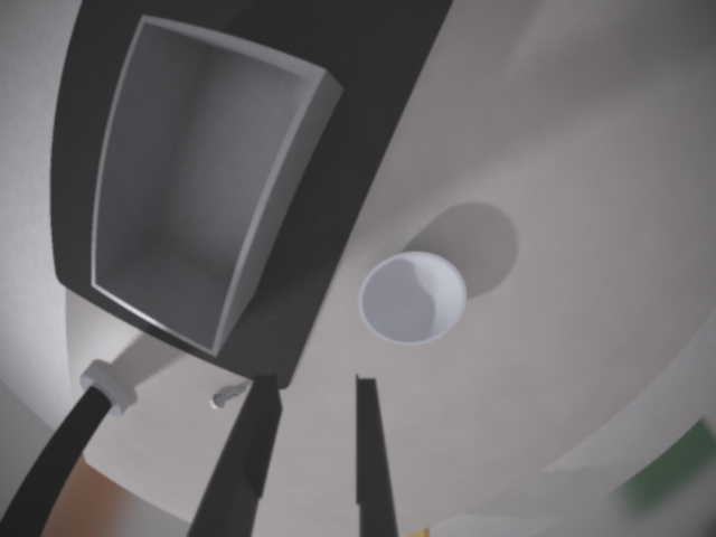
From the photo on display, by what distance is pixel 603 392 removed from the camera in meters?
0.322

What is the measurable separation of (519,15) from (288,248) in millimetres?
259

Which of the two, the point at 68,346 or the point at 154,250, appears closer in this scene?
the point at 154,250

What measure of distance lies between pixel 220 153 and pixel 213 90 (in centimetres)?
5.0

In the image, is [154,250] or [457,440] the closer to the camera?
[154,250]

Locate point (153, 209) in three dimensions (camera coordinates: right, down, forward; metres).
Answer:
(-0.168, -0.048, 0.225)

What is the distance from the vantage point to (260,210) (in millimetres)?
149

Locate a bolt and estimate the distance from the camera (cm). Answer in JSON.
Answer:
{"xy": [219, 398], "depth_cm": 32.7}

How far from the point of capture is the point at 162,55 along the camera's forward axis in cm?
13.6

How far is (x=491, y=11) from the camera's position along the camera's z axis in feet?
0.539

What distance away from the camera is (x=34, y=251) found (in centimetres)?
124.2

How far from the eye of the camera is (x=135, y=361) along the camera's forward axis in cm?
33.1

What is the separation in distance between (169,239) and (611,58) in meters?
0.410

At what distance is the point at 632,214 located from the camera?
220 millimetres

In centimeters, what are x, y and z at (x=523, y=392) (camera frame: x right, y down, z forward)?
(19.0, 14.2, 31.7)

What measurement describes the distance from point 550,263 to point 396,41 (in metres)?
0.218

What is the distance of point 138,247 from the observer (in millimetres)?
223

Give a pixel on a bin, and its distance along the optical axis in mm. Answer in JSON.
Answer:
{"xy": [200, 173], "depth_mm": 223}

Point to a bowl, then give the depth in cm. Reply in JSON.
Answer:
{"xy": [412, 298], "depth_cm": 26.3}

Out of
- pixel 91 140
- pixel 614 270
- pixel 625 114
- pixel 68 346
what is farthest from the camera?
pixel 68 346
